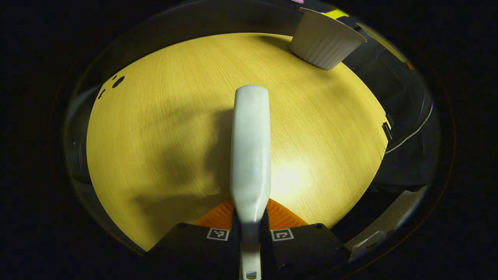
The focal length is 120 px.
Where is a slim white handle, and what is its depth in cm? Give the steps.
Pixel: (251, 146)
Opposite edges: (230, 182), (270, 182)
Apparent span = 270 − 230 = 40 px
Real span ≈ 3.3 cm
Distance = focal length × real span / apparent span = 120 × 3.3 / 40 = 9.9 cm
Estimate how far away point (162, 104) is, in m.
0.158
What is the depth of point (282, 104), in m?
0.188
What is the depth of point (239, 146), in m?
0.103
